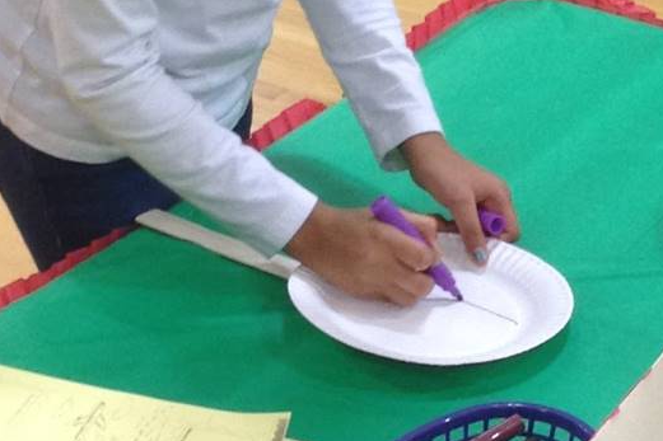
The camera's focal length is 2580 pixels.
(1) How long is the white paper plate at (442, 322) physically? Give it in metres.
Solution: 0.2 metres.
